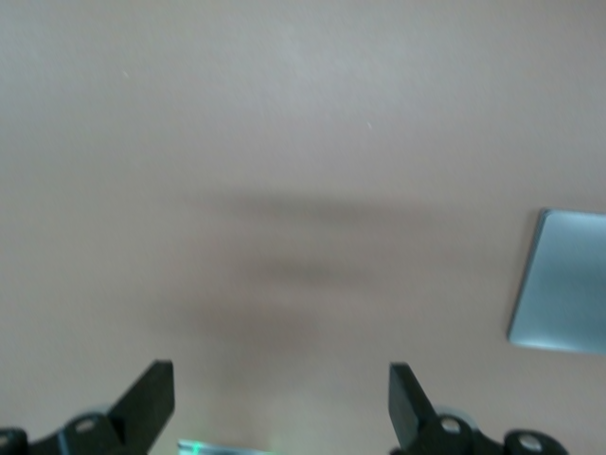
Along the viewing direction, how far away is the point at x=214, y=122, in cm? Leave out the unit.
49.3
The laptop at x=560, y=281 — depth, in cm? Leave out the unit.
52.0
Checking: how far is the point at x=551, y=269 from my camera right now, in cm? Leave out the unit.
51.6
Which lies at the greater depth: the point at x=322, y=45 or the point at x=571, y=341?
point at x=571, y=341
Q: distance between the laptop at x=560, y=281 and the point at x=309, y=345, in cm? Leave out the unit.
37.8
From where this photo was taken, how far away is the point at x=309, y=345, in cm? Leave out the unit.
57.7
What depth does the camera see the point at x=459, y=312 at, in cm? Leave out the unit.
54.8
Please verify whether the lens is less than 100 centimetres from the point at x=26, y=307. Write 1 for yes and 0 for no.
1
